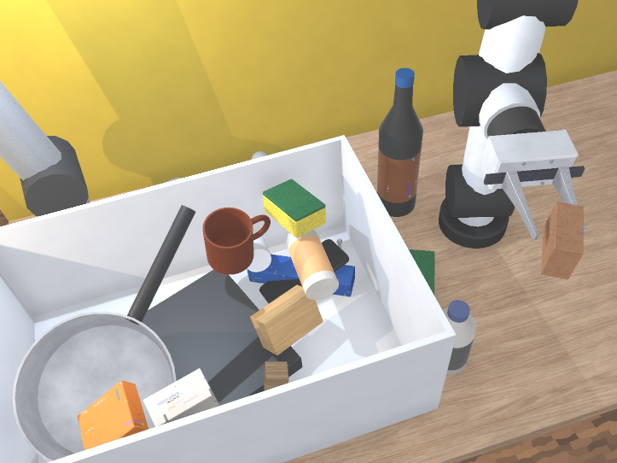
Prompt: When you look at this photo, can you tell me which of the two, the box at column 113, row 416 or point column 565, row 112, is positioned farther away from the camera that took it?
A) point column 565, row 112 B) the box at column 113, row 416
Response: A

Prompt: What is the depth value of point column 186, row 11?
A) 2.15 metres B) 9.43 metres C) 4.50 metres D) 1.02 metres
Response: D

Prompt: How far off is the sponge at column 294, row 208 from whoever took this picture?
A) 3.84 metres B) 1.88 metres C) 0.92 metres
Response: C

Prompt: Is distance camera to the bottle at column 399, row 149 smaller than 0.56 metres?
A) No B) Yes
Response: A

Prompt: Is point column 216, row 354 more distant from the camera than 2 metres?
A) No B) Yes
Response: A

